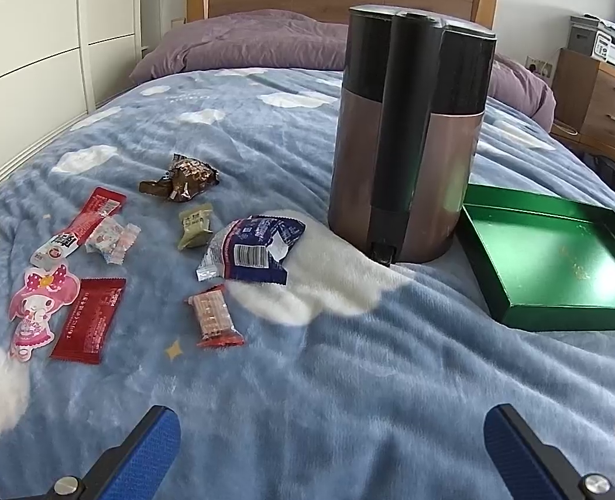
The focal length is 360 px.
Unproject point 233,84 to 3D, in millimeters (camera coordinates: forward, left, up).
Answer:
(941, 215, 479)

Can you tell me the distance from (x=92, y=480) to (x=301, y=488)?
149mm

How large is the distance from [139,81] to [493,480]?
59.83 inches

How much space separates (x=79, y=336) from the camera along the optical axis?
0.257m

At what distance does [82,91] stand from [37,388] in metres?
1.459

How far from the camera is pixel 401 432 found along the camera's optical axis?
19.7 centimetres

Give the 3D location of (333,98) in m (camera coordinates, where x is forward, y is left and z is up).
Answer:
(0.794, -0.056, 0.359)

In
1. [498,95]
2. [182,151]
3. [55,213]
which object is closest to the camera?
[55,213]

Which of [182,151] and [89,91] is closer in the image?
[182,151]

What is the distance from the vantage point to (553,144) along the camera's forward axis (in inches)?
29.86

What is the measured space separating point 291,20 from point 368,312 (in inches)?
59.88

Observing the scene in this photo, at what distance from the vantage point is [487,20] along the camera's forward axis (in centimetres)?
138.3

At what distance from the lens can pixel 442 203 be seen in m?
0.315

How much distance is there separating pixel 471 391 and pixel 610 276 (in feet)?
0.982

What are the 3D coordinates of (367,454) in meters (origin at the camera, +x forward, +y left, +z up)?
(0.188, -0.035, -0.121)

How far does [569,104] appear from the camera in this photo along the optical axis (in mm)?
1409

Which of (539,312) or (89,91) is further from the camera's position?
(89,91)

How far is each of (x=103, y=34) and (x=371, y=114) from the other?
65.80 inches

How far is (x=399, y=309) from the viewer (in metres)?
0.280

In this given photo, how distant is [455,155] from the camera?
285mm

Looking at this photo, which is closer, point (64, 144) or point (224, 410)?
point (224, 410)

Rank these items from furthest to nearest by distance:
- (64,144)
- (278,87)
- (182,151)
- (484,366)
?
1. (278,87)
2. (64,144)
3. (182,151)
4. (484,366)

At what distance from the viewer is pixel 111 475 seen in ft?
0.211
